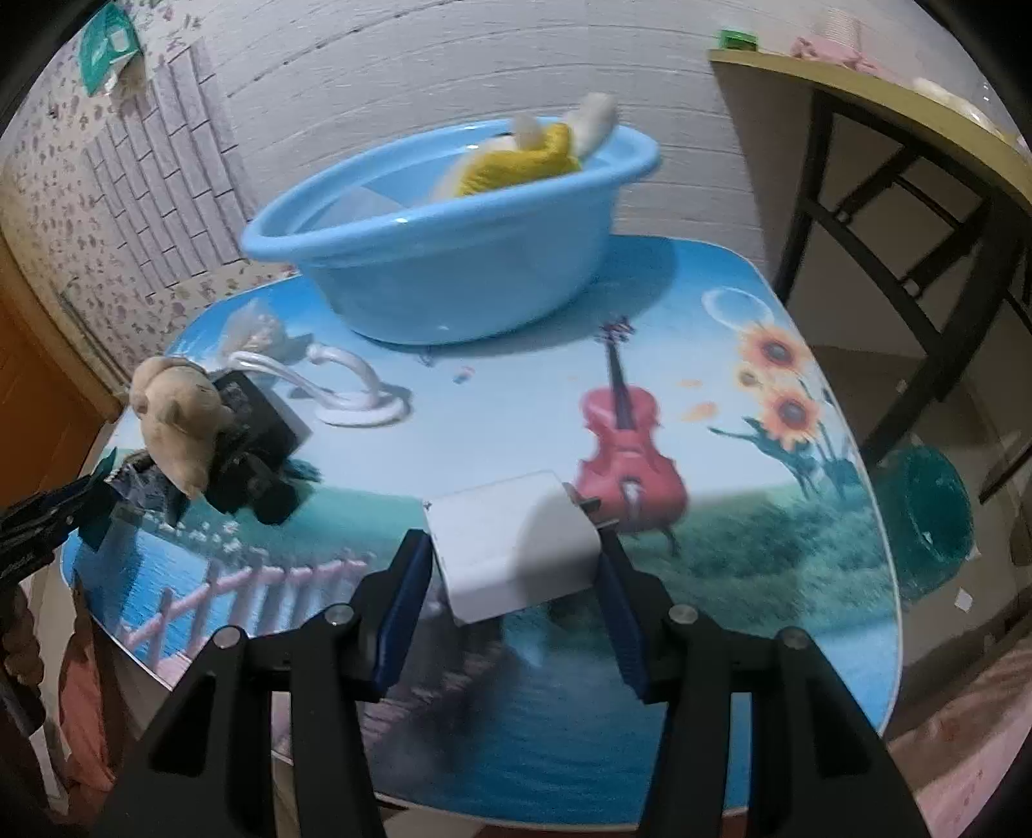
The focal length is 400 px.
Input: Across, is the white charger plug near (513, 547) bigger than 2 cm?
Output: yes
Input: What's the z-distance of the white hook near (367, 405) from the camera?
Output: 19.0 cm
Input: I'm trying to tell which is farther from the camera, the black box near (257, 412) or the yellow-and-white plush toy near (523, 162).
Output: the black box
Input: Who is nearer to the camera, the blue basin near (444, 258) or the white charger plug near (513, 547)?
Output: the white charger plug
